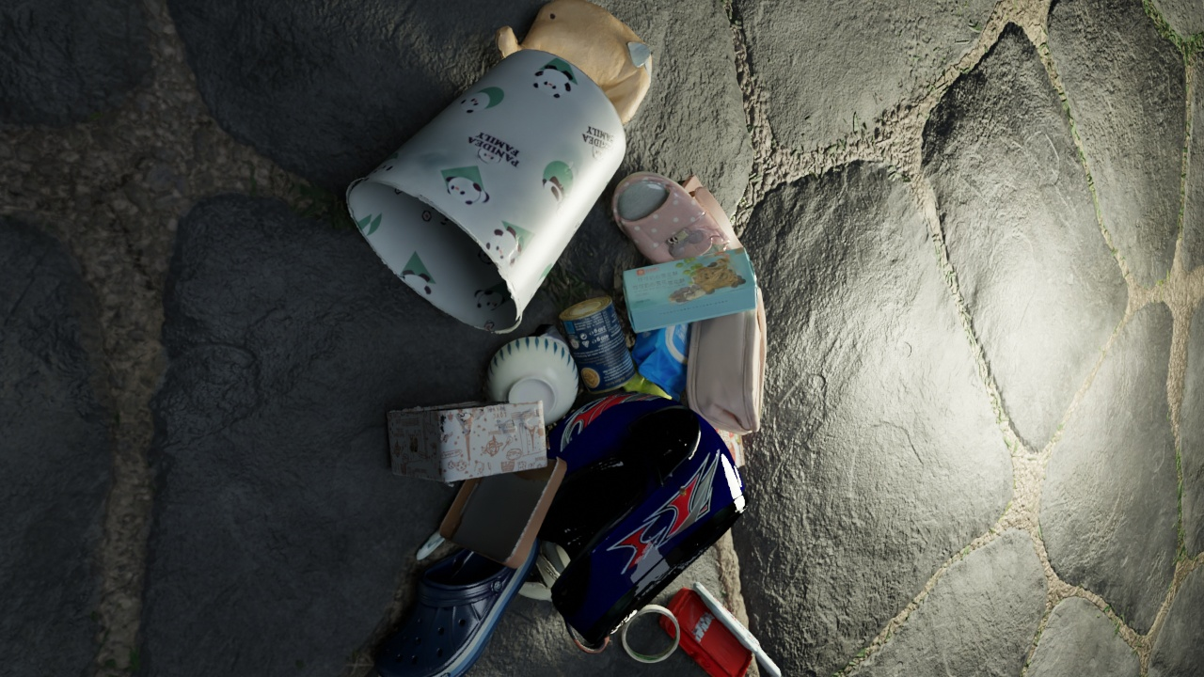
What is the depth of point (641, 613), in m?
1.252
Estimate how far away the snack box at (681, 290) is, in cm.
116.1
